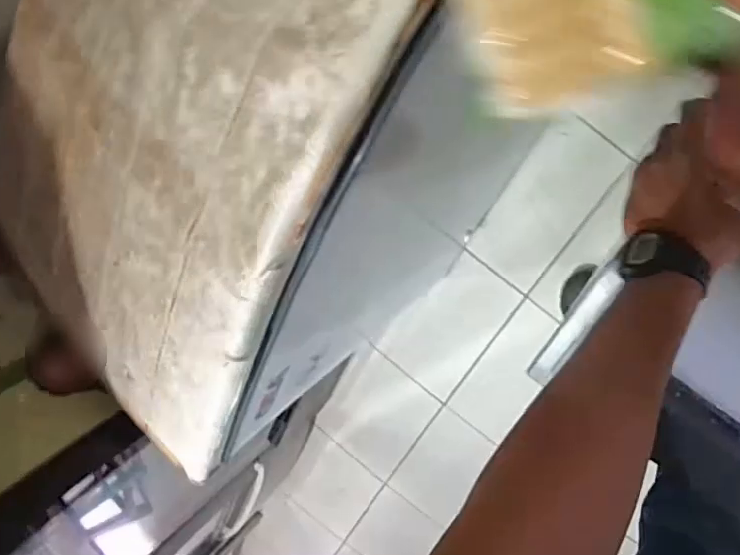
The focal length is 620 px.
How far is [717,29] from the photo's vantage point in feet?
0.80

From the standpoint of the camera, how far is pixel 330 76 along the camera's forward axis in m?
0.47

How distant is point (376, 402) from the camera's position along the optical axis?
1628mm

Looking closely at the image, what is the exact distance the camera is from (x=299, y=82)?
0.48m

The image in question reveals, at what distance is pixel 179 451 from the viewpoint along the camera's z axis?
0.77 m

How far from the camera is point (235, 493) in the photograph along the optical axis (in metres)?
1.56

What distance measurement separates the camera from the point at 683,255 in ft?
1.28
